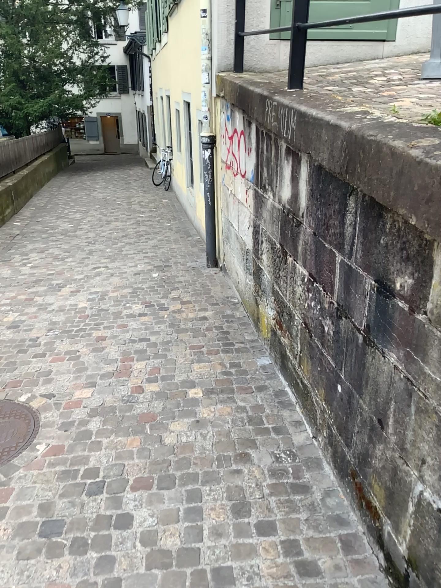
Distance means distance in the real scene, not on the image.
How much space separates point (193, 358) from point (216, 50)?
9.46 feet

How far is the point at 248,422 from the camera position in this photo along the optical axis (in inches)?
101

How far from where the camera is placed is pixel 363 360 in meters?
1.77

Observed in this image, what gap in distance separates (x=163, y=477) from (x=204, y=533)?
38cm

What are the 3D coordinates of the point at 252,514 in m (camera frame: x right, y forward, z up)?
(0.13, 1.96, -0.91)

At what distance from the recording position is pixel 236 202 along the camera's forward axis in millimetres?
4082

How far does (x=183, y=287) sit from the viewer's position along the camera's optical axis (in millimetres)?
4637

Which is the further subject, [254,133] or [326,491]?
[254,133]

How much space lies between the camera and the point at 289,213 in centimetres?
253

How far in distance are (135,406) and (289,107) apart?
69.6 inches

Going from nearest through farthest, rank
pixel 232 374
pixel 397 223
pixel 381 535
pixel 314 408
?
pixel 397 223, pixel 381 535, pixel 314 408, pixel 232 374

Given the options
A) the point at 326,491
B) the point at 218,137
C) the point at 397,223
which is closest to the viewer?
the point at 397,223

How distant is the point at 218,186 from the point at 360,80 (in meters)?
1.73

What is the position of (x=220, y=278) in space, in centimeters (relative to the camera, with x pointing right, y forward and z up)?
(1, 486, 10)

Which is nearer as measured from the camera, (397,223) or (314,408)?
(397,223)

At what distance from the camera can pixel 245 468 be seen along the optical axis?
223 centimetres

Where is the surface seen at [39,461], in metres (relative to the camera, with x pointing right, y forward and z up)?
(-0.87, 2.35, -0.84)

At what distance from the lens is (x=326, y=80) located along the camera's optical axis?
337cm

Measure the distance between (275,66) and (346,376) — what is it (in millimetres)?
3375

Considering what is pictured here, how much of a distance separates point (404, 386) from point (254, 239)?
2074 millimetres

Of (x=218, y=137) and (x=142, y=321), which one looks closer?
(x=142, y=321)

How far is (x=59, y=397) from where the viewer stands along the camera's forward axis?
2.89 m

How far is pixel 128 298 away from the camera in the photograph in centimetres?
440
